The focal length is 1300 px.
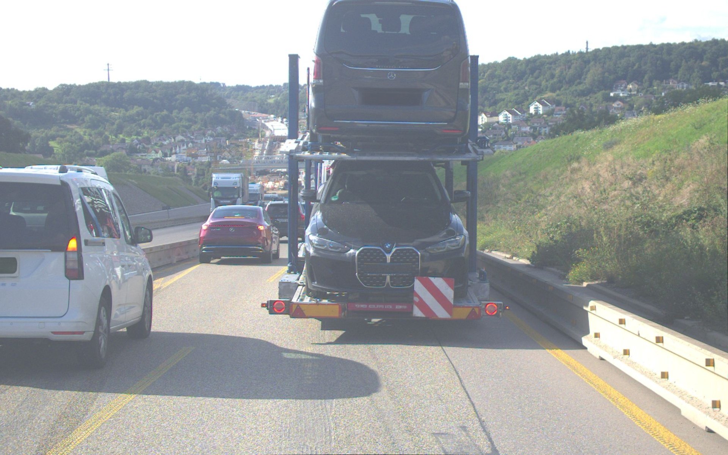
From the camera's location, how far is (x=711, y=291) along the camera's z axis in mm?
15800

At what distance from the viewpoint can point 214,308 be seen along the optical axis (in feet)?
60.8

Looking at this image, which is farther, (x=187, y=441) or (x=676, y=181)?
(x=676, y=181)

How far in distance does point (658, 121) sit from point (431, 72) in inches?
2282

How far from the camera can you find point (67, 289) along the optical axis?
35.1 ft

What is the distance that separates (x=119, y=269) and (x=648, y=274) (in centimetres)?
988

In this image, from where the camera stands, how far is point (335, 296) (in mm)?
14165

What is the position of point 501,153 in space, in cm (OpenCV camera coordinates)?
(157, -77, 1455)

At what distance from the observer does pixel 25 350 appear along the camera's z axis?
1052cm

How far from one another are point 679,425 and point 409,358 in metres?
4.24

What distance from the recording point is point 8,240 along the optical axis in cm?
1064

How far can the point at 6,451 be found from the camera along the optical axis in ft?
26.4

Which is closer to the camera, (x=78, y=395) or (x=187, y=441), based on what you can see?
(x=187, y=441)

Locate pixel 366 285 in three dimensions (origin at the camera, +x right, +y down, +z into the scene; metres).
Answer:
(0.05, 0.67, 13.86)

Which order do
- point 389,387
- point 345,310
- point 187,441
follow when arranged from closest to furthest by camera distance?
point 187,441 → point 389,387 → point 345,310

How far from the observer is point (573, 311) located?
15.6 m

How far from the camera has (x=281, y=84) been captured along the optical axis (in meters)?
14.2

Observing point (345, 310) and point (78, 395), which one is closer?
point (78, 395)

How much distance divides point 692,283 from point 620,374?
5.07m

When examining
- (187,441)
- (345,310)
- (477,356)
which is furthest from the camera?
(345,310)

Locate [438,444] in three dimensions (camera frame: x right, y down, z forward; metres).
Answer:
(0.49, 1.40, 8.24)

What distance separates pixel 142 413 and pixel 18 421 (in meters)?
0.86

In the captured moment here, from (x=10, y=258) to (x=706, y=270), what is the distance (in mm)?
10250
